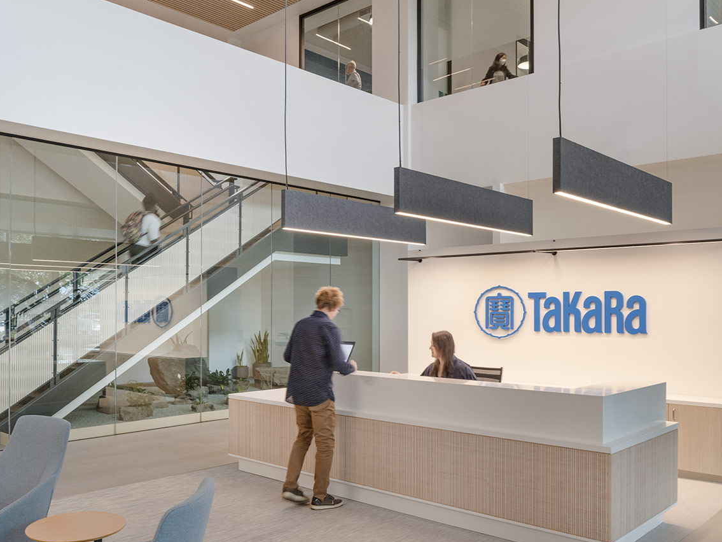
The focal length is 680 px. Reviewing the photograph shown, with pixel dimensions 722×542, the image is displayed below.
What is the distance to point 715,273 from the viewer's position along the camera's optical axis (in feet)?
23.3

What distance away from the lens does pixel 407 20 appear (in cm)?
1146

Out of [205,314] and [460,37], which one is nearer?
[205,314]

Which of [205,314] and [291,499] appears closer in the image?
[291,499]

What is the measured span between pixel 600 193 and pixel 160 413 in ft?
19.8

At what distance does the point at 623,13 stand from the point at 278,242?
575 centimetres

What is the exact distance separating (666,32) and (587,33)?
3.42 ft

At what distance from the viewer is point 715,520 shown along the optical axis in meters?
5.40

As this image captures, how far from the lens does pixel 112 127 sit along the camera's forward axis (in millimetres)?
7175

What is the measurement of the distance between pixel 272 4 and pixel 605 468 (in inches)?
416

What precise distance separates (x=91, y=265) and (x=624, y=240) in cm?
591

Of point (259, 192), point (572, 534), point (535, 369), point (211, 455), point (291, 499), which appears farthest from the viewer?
point (259, 192)

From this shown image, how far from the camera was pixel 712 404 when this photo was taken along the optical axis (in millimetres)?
6550

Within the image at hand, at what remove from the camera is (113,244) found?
25.8 ft

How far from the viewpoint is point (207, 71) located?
8.20 m

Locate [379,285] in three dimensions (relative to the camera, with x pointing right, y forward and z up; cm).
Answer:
(28, 1203, -24)

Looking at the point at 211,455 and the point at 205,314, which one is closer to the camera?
the point at 211,455

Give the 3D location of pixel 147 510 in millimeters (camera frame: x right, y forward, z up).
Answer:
(-1615, 5093, -1801)

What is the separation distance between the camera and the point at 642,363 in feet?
24.8

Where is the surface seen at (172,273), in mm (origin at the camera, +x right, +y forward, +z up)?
(-2460, 8666, -33)

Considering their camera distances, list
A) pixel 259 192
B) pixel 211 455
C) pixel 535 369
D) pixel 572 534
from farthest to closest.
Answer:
pixel 259 192
pixel 535 369
pixel 211 455
pixel 572 534

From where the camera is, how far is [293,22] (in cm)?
1321

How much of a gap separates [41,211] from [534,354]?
19.2 ft
